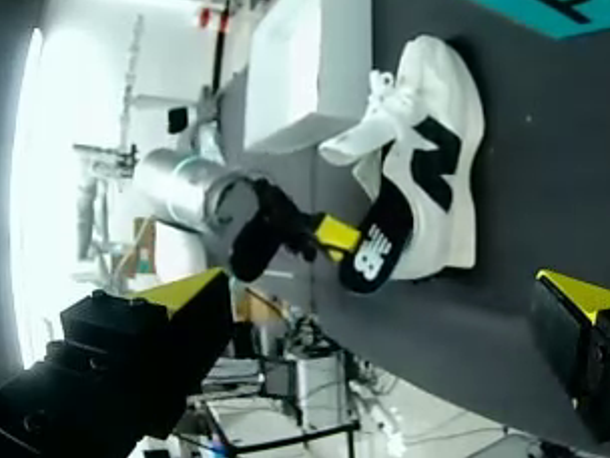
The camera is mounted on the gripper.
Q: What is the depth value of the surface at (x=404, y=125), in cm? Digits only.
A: 43.2
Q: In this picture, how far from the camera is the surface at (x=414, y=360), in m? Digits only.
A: 0.575
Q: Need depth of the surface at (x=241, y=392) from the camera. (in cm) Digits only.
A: 239.1
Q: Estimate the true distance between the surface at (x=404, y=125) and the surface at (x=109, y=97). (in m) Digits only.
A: 4.692
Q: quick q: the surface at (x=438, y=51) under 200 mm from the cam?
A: No
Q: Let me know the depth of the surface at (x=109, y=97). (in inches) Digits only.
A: 169.1
